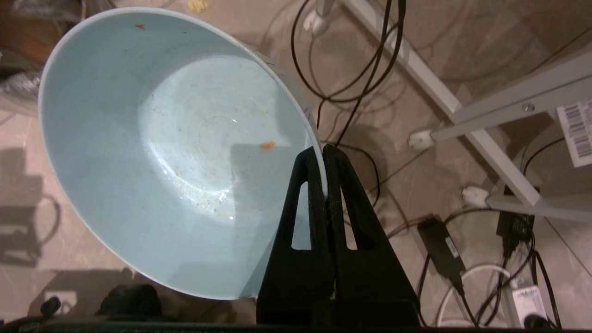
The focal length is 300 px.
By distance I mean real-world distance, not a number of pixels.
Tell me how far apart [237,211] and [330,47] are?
0.580 m

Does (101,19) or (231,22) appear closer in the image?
(101,19)

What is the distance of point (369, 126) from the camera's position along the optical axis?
0.653 metres

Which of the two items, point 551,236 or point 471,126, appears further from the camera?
point 551,236

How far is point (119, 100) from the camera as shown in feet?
0.453

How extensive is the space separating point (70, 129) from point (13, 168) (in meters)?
0.759

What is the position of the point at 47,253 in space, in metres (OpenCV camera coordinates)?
(-0.553, 0.186, 0.652)

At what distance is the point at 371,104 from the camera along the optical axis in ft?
2.149

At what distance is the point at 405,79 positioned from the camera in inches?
25.87

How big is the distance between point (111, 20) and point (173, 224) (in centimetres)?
10.6

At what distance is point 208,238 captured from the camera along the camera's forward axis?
0.168 metres

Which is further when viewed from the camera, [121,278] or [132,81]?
[121,278]

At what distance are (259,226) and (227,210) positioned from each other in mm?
22

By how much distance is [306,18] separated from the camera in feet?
2.071

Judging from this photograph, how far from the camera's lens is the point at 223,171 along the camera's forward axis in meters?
0.169

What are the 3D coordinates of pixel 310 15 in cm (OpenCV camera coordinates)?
(2.8, -32.7, 62.5)

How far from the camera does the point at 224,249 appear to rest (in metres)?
0.164

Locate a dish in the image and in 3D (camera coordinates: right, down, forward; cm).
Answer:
[175, 153], at (-6.7, -0.9, 16.4)
